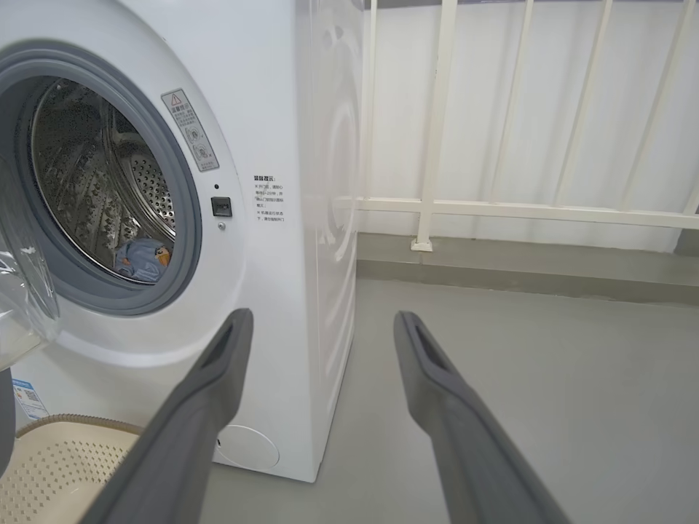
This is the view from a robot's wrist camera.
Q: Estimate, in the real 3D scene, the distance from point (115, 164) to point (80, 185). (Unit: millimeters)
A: roughly 90mm
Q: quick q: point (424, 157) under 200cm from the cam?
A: Yes.
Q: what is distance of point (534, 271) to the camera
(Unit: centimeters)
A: The depth is 105cm.
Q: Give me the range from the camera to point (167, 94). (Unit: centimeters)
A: Somewhere near 33cm.
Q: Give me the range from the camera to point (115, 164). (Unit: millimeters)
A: Point (115, 164) sits about 649mm away.
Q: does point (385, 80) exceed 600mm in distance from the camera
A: Yes.
